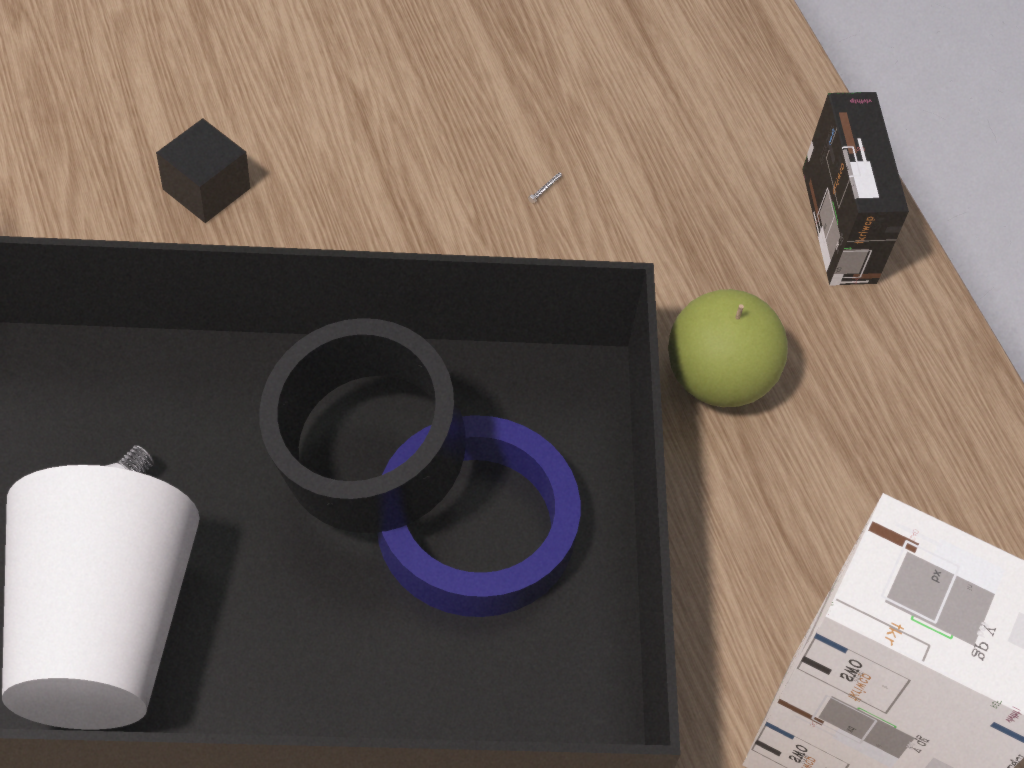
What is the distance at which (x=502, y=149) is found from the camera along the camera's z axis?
38.14 inches

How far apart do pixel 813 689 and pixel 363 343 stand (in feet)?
0.90

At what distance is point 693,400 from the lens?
2.902 ft

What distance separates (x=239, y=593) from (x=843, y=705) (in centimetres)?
30.0

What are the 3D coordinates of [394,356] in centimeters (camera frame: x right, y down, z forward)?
(-5.8, -1.4, 80.9)

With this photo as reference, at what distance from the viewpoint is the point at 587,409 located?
87.4 cm

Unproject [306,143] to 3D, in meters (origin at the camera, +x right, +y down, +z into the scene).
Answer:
(-0.121, -0.141, 0.961)

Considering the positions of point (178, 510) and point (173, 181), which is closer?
point (178, 510)

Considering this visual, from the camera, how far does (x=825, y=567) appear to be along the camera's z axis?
2.745ft

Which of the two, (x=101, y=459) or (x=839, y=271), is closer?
(x=101, y=459)

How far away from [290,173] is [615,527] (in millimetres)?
289

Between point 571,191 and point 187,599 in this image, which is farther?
point 571,191

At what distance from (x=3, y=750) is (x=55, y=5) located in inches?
19.68

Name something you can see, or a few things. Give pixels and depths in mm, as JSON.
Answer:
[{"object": "box", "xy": [854, 188], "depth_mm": 882}]

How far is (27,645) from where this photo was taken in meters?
0.71

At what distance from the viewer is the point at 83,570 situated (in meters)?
0.72

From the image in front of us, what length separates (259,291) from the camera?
2.799 feet

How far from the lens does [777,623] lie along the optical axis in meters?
0.82
